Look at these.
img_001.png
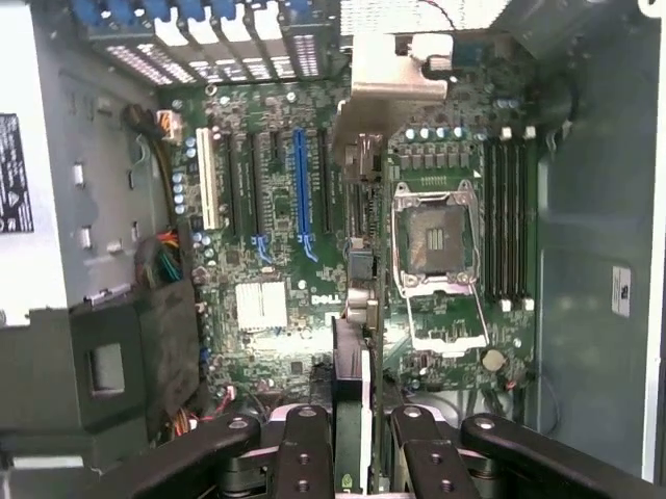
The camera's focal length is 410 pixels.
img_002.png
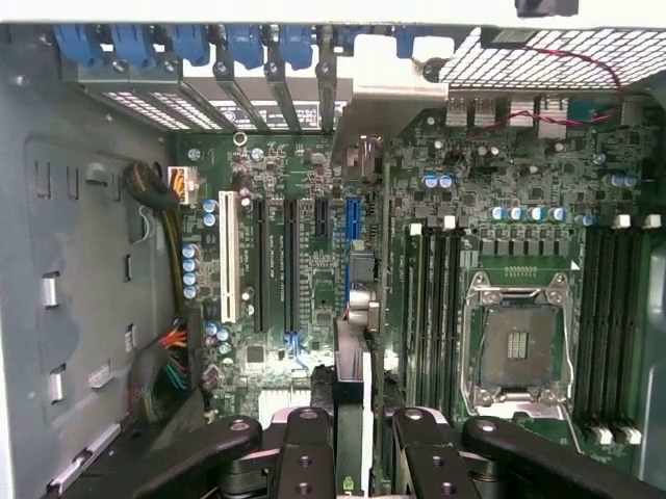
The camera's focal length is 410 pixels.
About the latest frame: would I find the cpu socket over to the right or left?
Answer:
right
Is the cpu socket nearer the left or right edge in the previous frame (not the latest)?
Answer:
right
